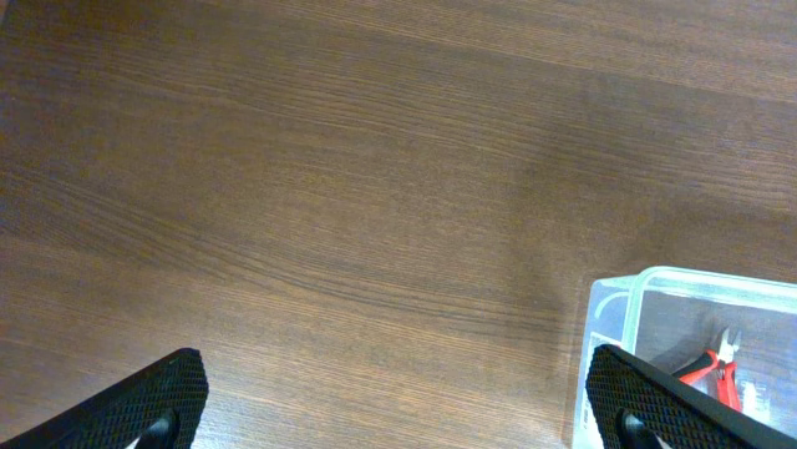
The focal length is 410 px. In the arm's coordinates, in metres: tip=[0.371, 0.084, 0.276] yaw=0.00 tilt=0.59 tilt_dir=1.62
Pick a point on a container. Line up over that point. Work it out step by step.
Container: pixel (660, 312)
Going straight down, the gripper lands at: (409, 302)
Error right in the image ≈ 0.232 m
Error up in the image ≈ -0.008 m
Image right, in the arm's axes = (cos(yaw), sin(yaw)) = (cos(0.00), sin(0.00)) = (1.000, 0.000)
Image up, in the arm's axes = (-sin(yaw), cos(yaw)) = (0.000, 1.000)
Move = error right × image right + error up × image up = 0.232 × (1.000, 0.000) + (-0.008) × (0.000, 1.000) = (0.232, -0.008) m
Goal = tip + move = (0.371, 0.084) + (0.232, -0.008) = (0.603, 0.076) m
Length of the move = √(0.232² + (-0.008)²) = 0.232 m
Already lined up (within 0.02 m)? 0.232 ≥ 0.02, so no
